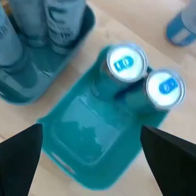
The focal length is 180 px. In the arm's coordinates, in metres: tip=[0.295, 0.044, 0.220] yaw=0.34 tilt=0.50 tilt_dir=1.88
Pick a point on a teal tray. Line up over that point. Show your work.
Teal tray: at (86, 136)
Where the gripper would land: (79, 125)
Error right in the image ≈ 0.014 m
Error up in the image ≈ -0.021 m
Image right, in the arm's axes = (cos(yaw), sin(yaw)) = (cos(0.34), sin(0.34)) = (0.943, 0.333)
Image up, in the arm's axes = (-sin(yaw), cos(yaw)) = (-0.333, 0.943)
Move = error right × image right + error up × image up = 0.014 × (0.943, 0.333) + (-0.021) × (-0.333, 0.943) = (0.020, -0.015) m
Goal = tip + move = (0.295, 0.044) + (0.020, -0.015) = (0.315, 0.029) m
Length of the move = √(0.020² + (-0.015)²) = 0.025 m
Lined up already (within 0.02 m)? 0.025 ≥ 0.02, so no
